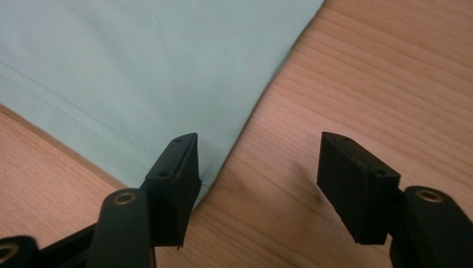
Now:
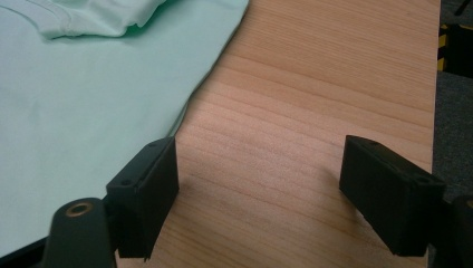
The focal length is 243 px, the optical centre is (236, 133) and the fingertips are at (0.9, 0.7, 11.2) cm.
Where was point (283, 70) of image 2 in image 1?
[380, 32]
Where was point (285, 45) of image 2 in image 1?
[382, 8]
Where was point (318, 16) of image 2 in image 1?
out of view
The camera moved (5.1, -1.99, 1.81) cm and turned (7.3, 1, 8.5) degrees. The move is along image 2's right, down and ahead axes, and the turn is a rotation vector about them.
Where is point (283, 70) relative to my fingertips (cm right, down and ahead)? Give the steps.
Same point in image 1: (380, 32)
Lens distortion: small
With the camera's turn undone = (380, 32) rotated by (-7.3, -1, -8.5) degrees = (354, 49)
Disparity in x = 354 - 283 = 71 px
Pixels from centre = 354 - 236 = 118 px
Depth = (focal length * move right - pixels from centre * move ahead) / disparity = (243 * 5.1 - 118 * 1.81) / 71 = (1239.3 - 213.58) / 71 = 1025.72 / 71 = 14.4 cm
Right of the camera = (x - centre x) * depth / focal length = (283 - 236) * 14.4 / 243 = 2.8 cm
Down from the camera = (y - centre y) * depth / focal length = (70 - 133) * 14.4 / 243 = -3.7 cm
Offset = (right, down, depth) - fingertips = (2.8, -3.7, 14.4) - (0.9, 0.7, 11.2) = (1.9, -4.4, 3.2) cm
If I closed now, would that point be between the fingertips? no
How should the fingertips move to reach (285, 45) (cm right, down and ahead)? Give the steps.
Same point in image 1: (382, 8)
Lens distortion: small
With the camera's turn undone = (382, 8) rotated by (-7.3, -1, -8.5) degrees = (352, 28)
Disparity in x = 352 - 285 = 67 px
Pixels from centre = 352 - 236 = 116 px
Depth = (focal length * move right - pixels from centre * move ahead) / disparity = (243 * 5.1 - 116 * 1.81) / 67 = (1239.3 - 209.96) / 67 = 1029.34 / 67 = 15.4 cm
Right of the camera = (x - centre x) * depth / focal length = (285 - 236) * 15.4 / 243 = 3.1 cm
Down from the camera = (y - centre y) * depth / focal length = (45 - 133) * 15.4 / 243 = -5.6 cm
Offset = (right, down, depth) - fingertips = (3.1, -5.6, 15.4) - (0.9, 0.7, 11.2) = (2.2, -6.3, 4.2) cm
If I closed now, would that point be between the fingertips? no
